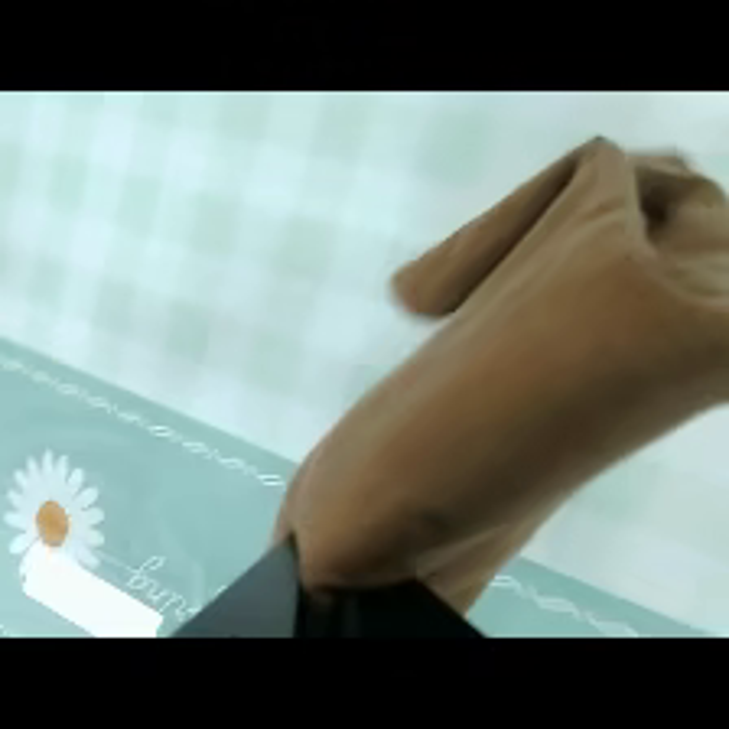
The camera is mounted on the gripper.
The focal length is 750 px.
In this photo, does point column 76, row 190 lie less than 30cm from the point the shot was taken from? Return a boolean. false
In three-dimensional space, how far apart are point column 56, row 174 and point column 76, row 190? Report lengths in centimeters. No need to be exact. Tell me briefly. 3cm
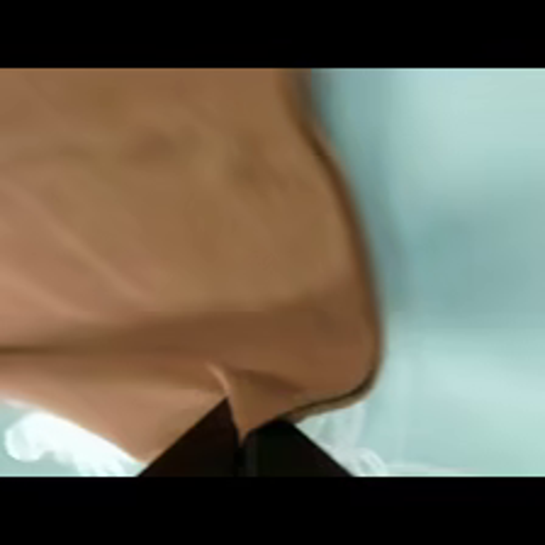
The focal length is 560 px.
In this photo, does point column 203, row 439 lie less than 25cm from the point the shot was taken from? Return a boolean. true
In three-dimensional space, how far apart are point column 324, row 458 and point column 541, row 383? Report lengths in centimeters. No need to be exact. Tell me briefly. 6cm
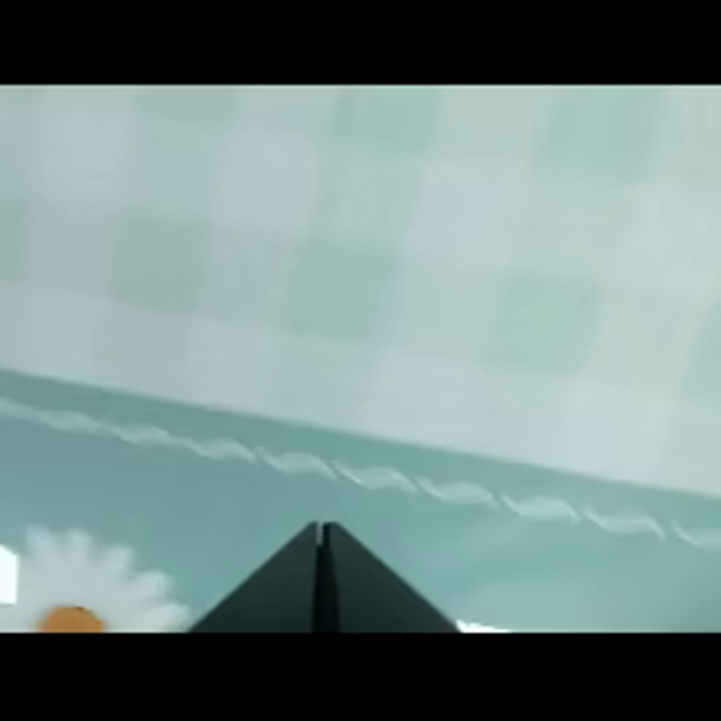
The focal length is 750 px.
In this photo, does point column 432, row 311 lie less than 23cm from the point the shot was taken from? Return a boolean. false
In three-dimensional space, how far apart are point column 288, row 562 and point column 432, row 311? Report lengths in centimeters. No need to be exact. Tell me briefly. 18cm
